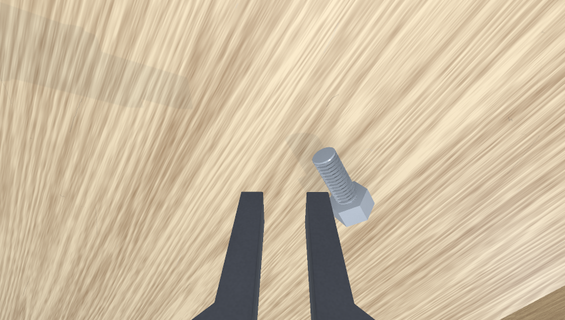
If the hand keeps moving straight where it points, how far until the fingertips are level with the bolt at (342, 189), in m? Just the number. 0.037
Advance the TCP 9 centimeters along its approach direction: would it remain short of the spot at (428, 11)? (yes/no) no
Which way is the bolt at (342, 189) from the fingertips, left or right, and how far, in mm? 27 to the right
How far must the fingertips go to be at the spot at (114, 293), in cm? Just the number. 18.9
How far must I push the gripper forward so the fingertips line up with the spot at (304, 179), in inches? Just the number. 2.1
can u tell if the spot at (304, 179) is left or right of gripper right
